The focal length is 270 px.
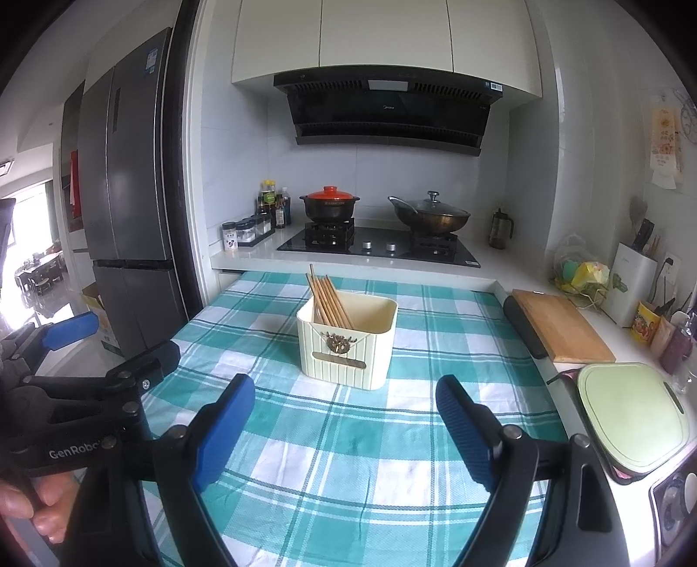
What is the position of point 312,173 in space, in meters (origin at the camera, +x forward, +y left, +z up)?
(1.282, 0.166, 0.669)

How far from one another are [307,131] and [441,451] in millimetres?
1328

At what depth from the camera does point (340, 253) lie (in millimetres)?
950

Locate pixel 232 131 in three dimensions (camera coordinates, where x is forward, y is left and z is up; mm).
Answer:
(897, 474, 718)

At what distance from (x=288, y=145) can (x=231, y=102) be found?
442 millimetres

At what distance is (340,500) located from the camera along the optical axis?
280 millimetres

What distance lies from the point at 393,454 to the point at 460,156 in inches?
51.79

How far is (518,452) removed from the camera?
0.213 feet

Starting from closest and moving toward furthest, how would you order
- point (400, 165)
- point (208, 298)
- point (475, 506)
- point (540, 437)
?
point (475, 506) → point (540, 437) → point (208, 298) → point (400, 165)

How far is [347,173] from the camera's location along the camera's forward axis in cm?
125.5

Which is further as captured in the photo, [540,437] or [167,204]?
[167,204]

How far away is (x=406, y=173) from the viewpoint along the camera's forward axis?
1.204 m

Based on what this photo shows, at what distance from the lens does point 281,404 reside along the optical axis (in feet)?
1.416

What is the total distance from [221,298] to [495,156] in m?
1.388

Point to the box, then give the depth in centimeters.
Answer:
[349, 345], 42.7 centimeters

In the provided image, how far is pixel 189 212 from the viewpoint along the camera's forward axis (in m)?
0.792

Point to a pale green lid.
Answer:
[632, 415]

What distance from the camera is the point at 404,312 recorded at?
0.709 m

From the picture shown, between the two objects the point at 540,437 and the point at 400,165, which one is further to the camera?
the point at 400,165
